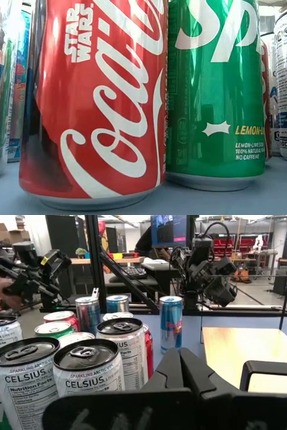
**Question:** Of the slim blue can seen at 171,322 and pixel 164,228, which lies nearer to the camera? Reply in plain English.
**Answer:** It looks like the slim blue can seen at 171,322 is nearer.

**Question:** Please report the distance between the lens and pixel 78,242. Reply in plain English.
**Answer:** 11.5ft.

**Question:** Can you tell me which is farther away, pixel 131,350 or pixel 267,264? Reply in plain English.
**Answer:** Pixel 267,264 is deeper.

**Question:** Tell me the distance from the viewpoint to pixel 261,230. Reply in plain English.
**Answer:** That's 15.2ft.

